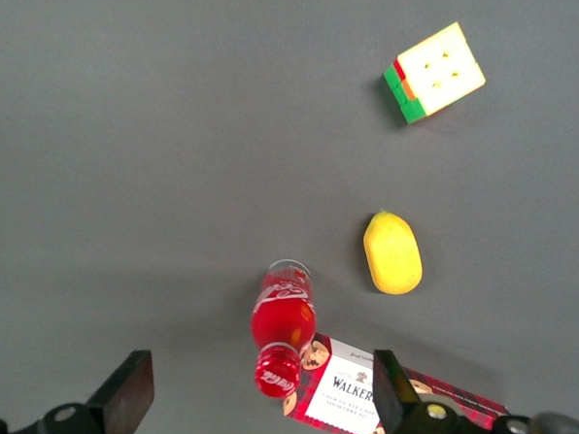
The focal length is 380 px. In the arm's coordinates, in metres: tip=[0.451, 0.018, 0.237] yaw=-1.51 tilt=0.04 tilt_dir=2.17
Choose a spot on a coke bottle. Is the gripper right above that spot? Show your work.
Coke bottle: pixel (283, 326)
Going straight down, the gripper lands at: (281, 244)
Offset right in the picture: about 0.005 m
Offset up in the picture: about -0.035 m
Picture right, in the arm's axes = (cos(yaw), sin(yaw)) = (cos(-1.51), sin(-1.51)) = (0.061, -0.998)
Picture up, in the arm's axes = (-sin(yaw), cos(yaw)) = (0.998, 0.061)
Move = offset right * picture right + offset up * picture up = 0.005 * (0.061, -0.998) + (-0.035) * (0.998, 0.061) = (-0.035, -0.007) m
New position = tip + move = (0.451, 0.018) + (-0.035, -0.007) = (0.416, 0.011) m
Length of the move = sqrt((-0.035)^2 + (-0.007)^2) = 0.036 m
Lined up (within 0.02 m)? 0.036 >= 0.02, so no
